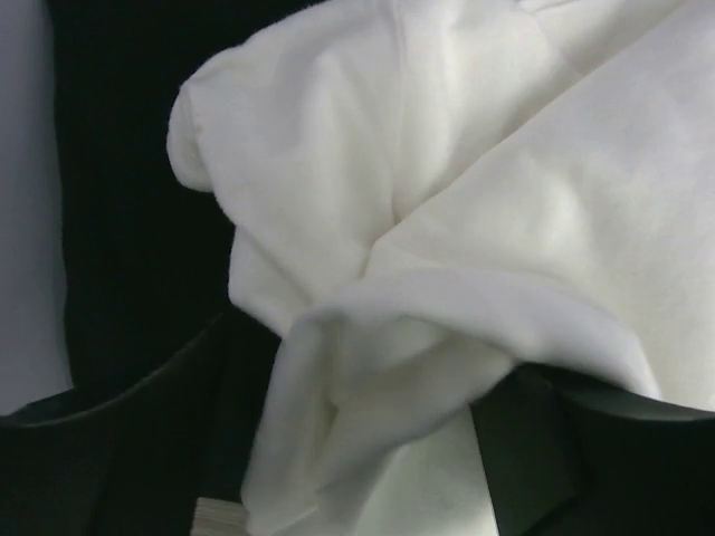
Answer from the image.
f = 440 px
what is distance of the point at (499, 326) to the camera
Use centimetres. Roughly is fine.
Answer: 10
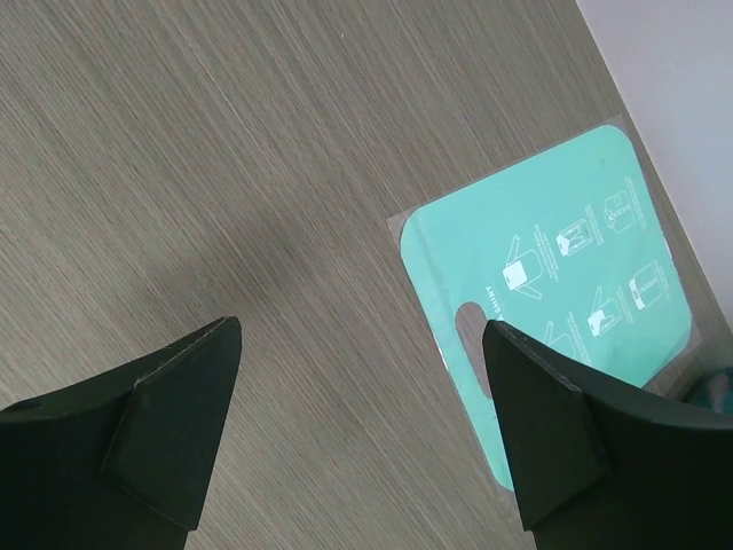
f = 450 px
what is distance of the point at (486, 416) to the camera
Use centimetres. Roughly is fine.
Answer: 36
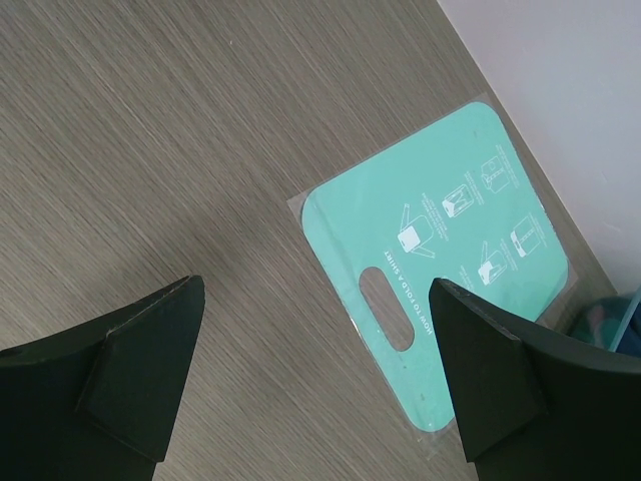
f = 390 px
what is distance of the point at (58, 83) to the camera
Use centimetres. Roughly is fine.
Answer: 26
